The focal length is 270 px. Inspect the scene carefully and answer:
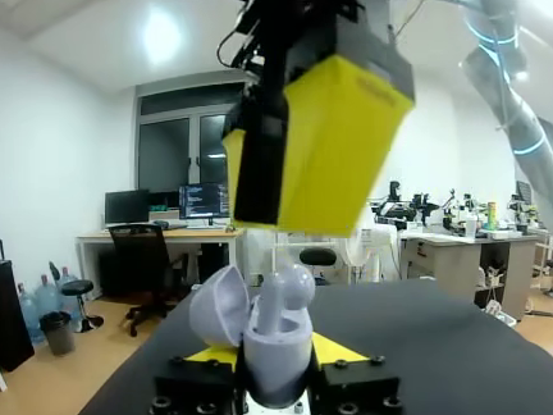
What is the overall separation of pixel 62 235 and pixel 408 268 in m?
2.975

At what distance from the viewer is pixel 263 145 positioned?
0.091 m

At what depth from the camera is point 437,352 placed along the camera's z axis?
0.313 m

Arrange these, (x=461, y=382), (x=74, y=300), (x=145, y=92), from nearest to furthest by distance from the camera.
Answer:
1. (x=461, y=382)
2. (x=74, y=300)
3. (x=145, y=92)

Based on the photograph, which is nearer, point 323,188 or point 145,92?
point 323,188

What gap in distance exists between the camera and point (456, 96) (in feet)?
8.439

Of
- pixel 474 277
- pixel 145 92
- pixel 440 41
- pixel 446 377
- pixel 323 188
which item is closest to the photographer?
pixel 323 188

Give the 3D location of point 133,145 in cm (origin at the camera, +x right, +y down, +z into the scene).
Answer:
(-179.7, -82.5, 302.0)

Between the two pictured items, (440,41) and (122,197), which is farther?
(122,197)

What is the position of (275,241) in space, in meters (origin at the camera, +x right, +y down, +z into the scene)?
(-0.006, 0.309, 2.452)

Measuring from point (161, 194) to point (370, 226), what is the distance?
2.614 metres

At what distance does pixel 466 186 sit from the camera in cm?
259.6

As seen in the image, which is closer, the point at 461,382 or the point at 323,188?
the point at 323,188

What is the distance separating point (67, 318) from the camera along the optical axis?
136.2 cm

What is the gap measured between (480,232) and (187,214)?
7.927ft

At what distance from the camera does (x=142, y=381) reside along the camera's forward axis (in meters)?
0.276

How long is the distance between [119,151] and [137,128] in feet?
1.261

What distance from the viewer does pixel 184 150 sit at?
3.058 m

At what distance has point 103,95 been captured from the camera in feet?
8.235

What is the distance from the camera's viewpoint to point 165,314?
6.626ft

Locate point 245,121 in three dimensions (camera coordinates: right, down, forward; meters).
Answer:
(-0.011, -0.031, 0.092)

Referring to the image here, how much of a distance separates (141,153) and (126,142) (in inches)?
9.95

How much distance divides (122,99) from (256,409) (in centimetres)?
367.7
